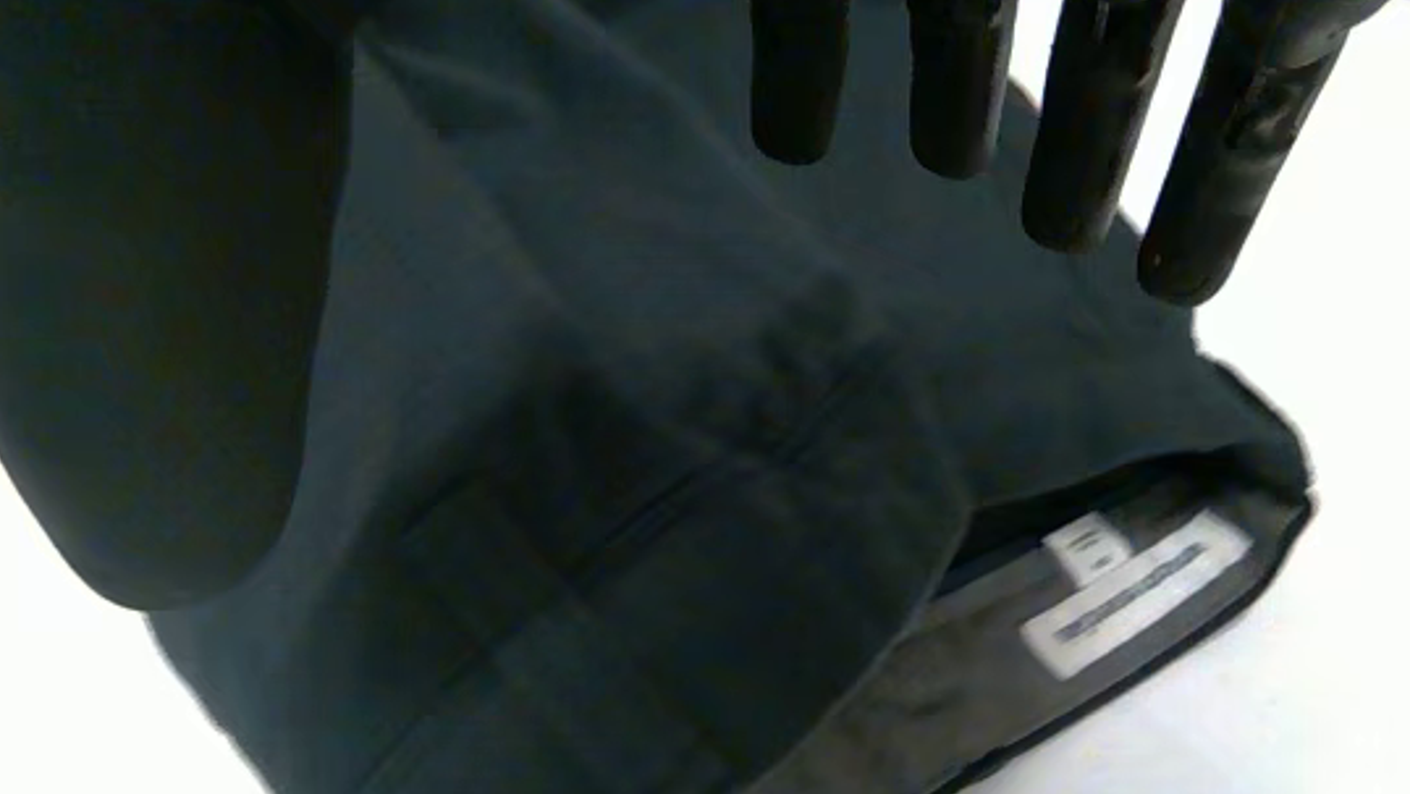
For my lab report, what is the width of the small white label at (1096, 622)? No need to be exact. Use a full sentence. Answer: Measured across, the small white label at (1096, 622) comes to 17 mm.
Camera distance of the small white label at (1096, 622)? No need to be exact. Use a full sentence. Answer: The small white label at (1096, 622) lies at roughly 262 mm from the camera.
